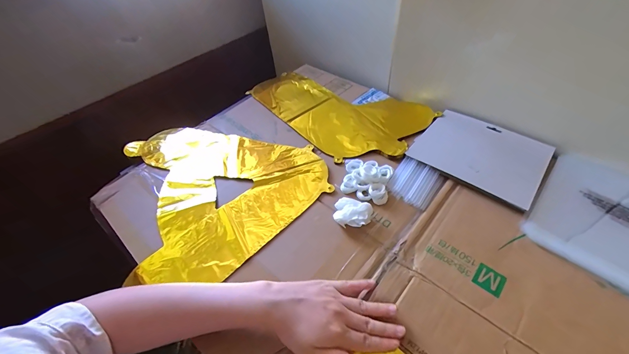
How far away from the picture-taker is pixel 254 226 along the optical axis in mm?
437

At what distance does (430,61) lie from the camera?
58.8 cm

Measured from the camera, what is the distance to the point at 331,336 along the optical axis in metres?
0.30

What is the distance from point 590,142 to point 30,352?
0.89 m

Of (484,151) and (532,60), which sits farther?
(532,60)

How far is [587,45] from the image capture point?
52.4 cm

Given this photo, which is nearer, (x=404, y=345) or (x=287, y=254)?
(x=404, y=345)

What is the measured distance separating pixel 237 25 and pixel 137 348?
1.24 m

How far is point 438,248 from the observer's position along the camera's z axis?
1.287 feet

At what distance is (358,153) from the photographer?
0.52 m

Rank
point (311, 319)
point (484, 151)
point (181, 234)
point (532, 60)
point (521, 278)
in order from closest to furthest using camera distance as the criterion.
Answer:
point (311, 319) → point (521, 278) → point (181, 234) → point (484, 151) → point (532, 60)

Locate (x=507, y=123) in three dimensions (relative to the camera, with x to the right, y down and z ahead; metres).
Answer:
(0.432, -0.121, 0.633)

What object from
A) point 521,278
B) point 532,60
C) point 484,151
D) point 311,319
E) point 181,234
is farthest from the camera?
point 532,60

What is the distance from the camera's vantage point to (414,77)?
61.5cm

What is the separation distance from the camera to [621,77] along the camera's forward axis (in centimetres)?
52.3

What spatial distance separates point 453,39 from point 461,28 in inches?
0.88

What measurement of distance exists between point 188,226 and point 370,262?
0.28 metres

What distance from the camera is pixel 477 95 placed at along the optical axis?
2.043 ft

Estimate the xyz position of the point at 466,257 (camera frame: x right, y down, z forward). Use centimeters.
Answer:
(20.6, 10.8, 38.3)

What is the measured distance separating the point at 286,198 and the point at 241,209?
7.5cm

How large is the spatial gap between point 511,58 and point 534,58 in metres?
0.04

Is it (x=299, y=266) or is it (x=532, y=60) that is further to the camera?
(x=532, y=60)

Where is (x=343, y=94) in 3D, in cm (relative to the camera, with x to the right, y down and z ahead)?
(6.9, -19.4, 66.4)
